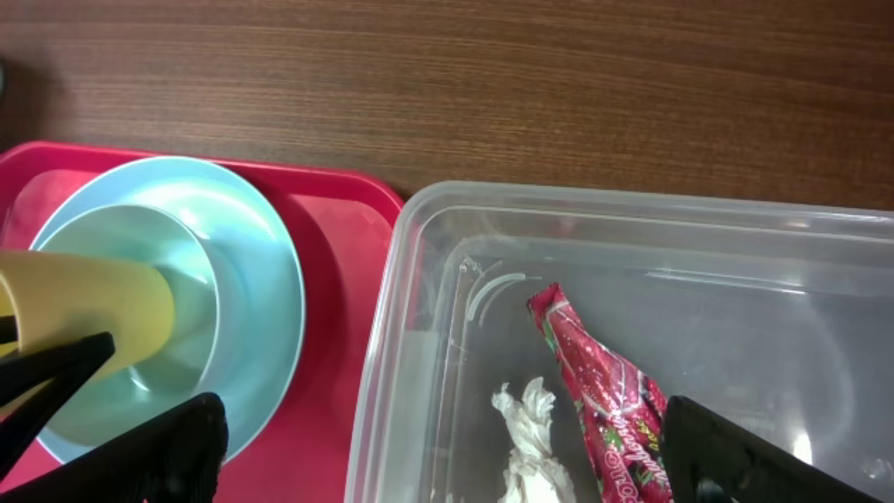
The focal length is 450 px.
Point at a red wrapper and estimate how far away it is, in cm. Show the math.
Position in the image: (619, 397)
Opposite edges: (575, 407), (650, 378)
Apparent size = √((650 - 575)² + (407 - 378)²) = 80 px
Physical size ≈ 3.8 cm
Distance from the camera = focal length · physical size / apparent size = 450 · 3.8 / 80 = 21.4 cm
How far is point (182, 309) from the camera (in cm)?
26.1
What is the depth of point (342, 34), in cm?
28.9
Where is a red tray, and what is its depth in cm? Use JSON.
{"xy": [337, 204], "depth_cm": 26.6}
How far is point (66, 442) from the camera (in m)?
0.235
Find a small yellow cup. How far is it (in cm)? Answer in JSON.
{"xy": [73, 295], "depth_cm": 19.2}
